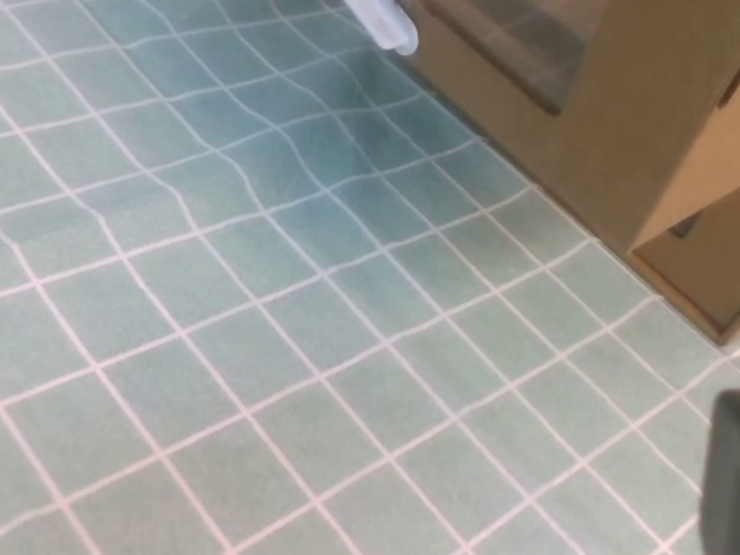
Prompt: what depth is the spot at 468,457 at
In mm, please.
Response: 416mm.

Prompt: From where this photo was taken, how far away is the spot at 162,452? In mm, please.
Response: 377mm.

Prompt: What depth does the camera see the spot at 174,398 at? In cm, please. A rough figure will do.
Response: 40cm.

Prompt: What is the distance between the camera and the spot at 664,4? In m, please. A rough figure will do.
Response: 0.27m.

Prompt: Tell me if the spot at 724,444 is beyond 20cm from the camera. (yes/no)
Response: No.

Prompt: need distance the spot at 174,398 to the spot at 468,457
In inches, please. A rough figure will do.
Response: 5in.

